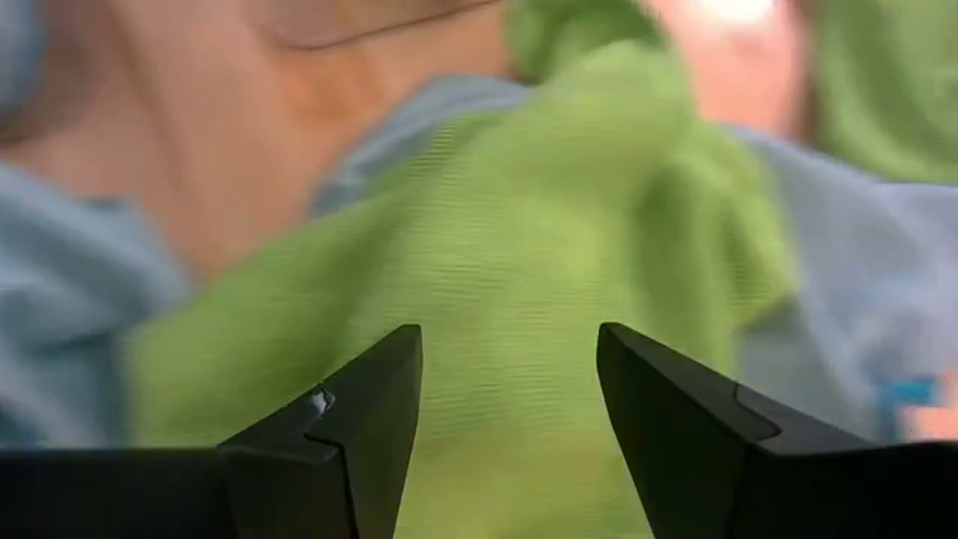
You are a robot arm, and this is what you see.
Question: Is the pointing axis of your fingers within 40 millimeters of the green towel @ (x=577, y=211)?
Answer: yes

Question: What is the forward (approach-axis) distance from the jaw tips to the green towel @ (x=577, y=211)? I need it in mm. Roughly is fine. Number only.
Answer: 47

